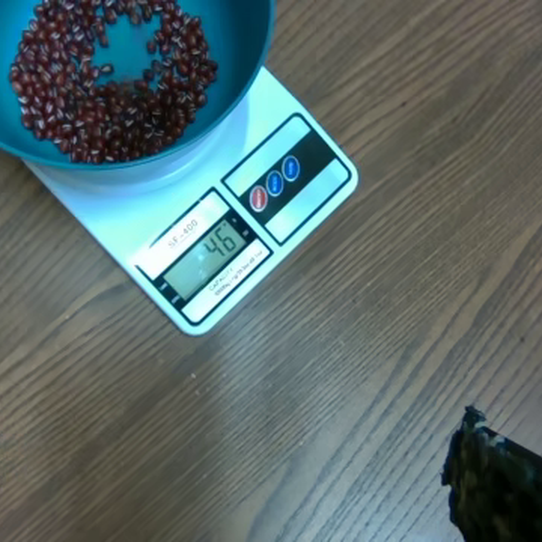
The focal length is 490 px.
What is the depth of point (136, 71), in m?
0.286
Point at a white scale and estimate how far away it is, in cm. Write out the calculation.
Position in the image: (200, 225)
Endpoints: (111, 253), (287, 89)
Apparent span = sqrt((287 - 111)^2 + (253 - 89)^2) = 241 px
Physical span: about 15.2 cm
Depth = focal length * physical span / apparent span = 490 * 15.2 / 241 = 30.9 cm
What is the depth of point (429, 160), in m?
0.336
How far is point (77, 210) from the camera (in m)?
0.294
